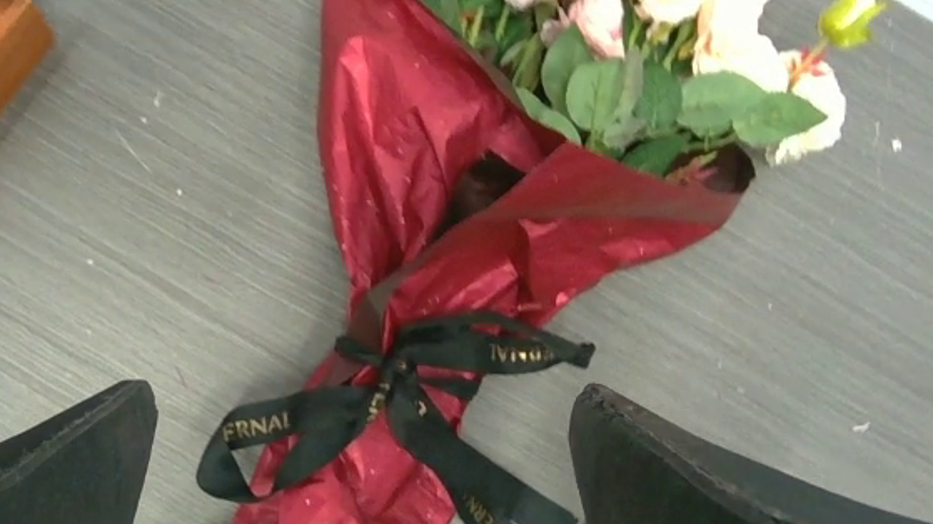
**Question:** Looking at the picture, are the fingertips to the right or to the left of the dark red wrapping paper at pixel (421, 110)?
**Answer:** left

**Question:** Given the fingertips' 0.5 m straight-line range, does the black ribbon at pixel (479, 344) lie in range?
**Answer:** Yes

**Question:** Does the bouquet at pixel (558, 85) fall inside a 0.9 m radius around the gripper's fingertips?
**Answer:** Yes

